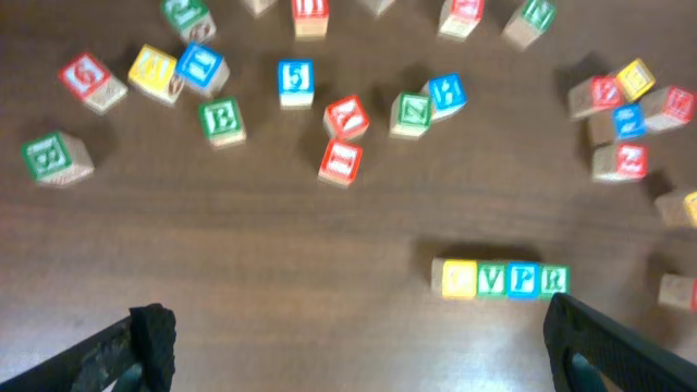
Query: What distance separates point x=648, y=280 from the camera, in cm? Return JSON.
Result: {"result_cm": 36.7}
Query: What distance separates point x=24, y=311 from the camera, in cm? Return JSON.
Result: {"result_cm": 29.4}
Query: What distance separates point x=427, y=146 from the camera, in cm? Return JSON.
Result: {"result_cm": 34.9}
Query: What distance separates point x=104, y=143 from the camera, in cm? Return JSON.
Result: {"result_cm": 31.2}
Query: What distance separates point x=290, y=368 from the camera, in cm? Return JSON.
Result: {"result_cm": 31.7}
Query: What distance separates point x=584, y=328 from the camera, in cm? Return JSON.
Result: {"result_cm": 7.7}
